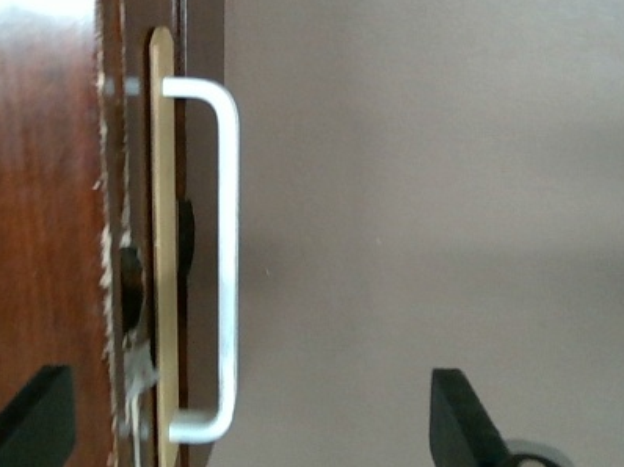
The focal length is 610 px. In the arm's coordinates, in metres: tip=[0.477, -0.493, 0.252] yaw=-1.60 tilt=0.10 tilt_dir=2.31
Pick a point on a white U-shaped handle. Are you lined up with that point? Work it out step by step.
White U-shaped handle: at (188, 425)
Going straight down, the gripper lands at: (303, 204)
Error right in the picture ~ -0.045 m
Error up in the picture ~ -0.070 m
Picture right, in the arm's axes = (cos(yaw), sin(yaw)) = (cos(-1.60), sin(-1.60)) = (-0.029, -1.000)
Picture up, in the arm's axes = (-sin(yaw), cos(yaw)) = (1.000, -0.029)
Move = error right * picture right + error up * picture up = -0.045 * (-0.029, -1.000) + (-0.070) * (1.000, -0.029) = (-0.069, 0.047) m
Target = tip + move = (0.477, -0.493) + (-0.069, 0.047) = (0.408, -0.446) m
Length of the move = sqrt((-0.069)**2 + 0.047**2) = 0.083 m
Lined up (within 0.02 m)? 0.083 >= 0.02, so no
